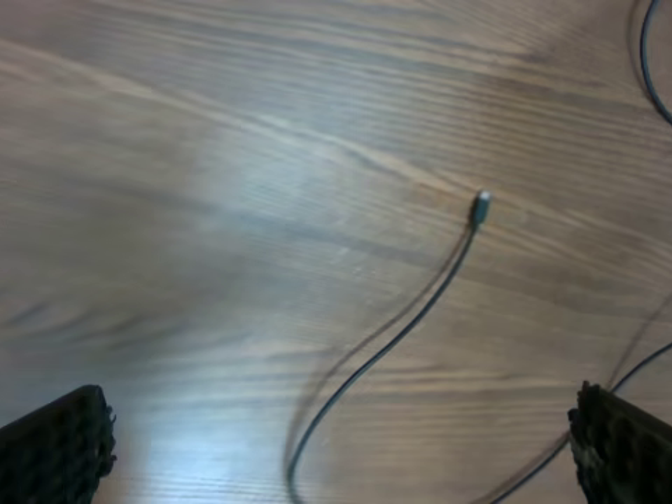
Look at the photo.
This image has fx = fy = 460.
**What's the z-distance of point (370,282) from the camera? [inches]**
about 14.8 inches

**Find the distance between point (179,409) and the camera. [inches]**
about 13.6 inches

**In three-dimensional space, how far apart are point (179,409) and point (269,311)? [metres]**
about 0.100 metres

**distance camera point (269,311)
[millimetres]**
about 354 millimetres

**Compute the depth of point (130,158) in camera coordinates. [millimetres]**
about 313 millimetres

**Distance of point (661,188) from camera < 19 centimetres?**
no

